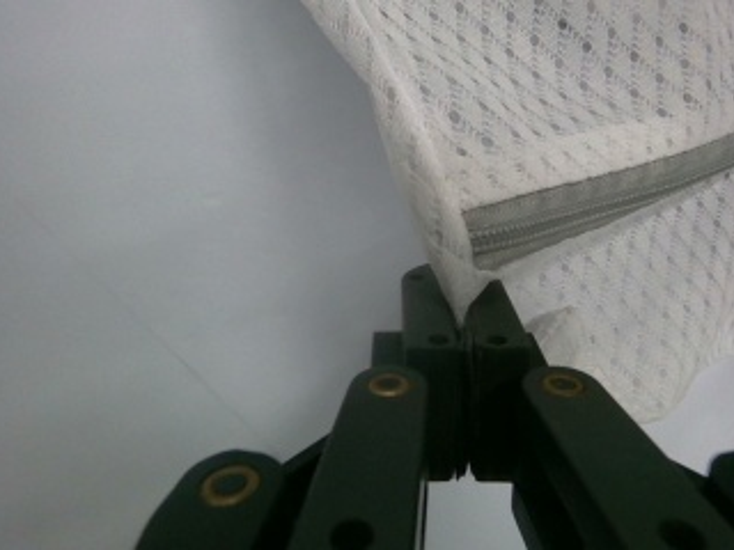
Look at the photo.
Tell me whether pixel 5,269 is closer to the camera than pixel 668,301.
Yes.
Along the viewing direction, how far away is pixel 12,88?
Approx. 119 millimetres.
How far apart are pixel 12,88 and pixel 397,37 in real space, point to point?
Approx. 93 millimetres.
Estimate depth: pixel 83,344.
Approx. 117 millimetres.
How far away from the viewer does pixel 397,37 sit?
Approx. 130 millimetres.
